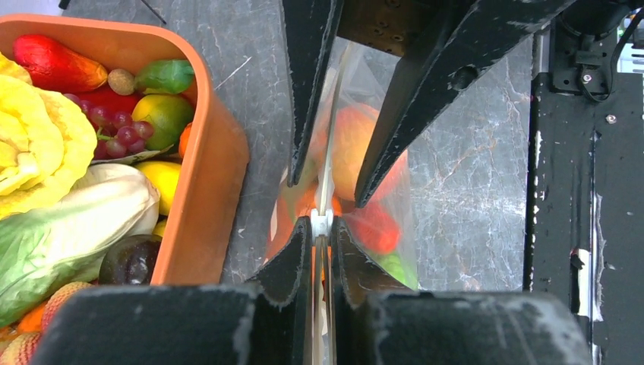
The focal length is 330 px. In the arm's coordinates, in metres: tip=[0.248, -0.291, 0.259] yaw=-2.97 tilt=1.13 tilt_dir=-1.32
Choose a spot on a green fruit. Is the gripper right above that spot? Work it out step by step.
Green fruit: pixel (166, 110)
Spot straight below the gripper: (358, 248)
Gap right in the picture ~ -0.196 m
Gap up in the picture ~ 0.145 m
Picture right, in the arm's axes = (cos(yaw), sin(yaw)) = (cos(-2.97), sin(-2.97)) = (-0.985, -0.171)
Picture up, in the arm's axes = (-sin(yaw), cos(yaw)) = (0.171, -0.985)
Move = gap right * picture right + gap up * picture up = -0.196 * (-0.985, -0.171) + 0.145 * (0.171, -0.985) = (0.218, -0.109) m
Goal = tip + move = (0.248, -0.291) + (0.218, -0.109) = (0.466, -0.400) m
Length of the move = sqrt(0.218**2 + (-0.109)**2) = 0.244 m
Lined up (within 0.02 m)? 0.244 >= 0.02, so no
